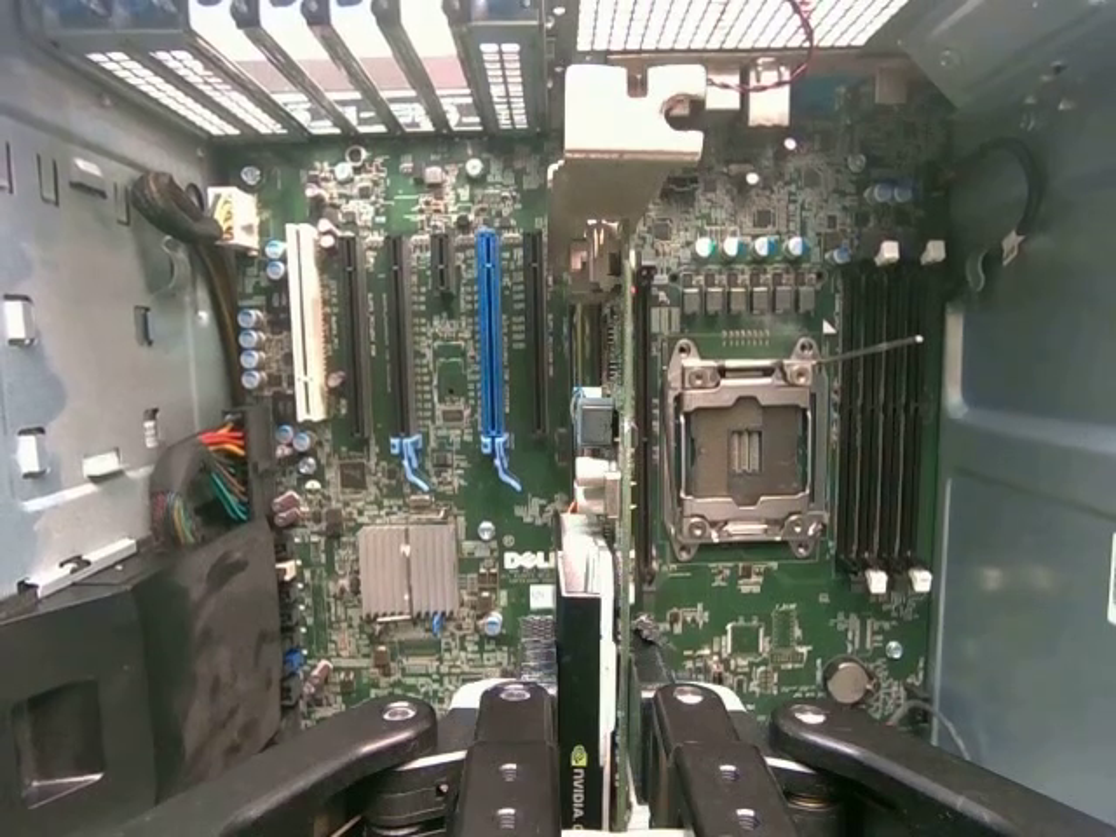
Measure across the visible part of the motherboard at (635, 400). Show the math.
Actual size ≈ 30.5 cm
Endpoints: (273, 406), (935, 396)
Size in the image = √((935 − 273)² + (406 − 396)²) = 662 px
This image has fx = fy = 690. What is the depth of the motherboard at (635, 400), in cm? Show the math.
Distance = focal length × actual size ÷ size in the image = 690 × 30.5 ÷ 662 = 31.8 cm
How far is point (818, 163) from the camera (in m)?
0.304
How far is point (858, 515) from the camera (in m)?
0.320
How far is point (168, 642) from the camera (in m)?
0.220
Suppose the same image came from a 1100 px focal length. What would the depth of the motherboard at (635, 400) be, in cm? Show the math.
Distance = focal length × actual size ÷ size in the image = 1100 × 30.5 ÷ 662 = 50.7 cm
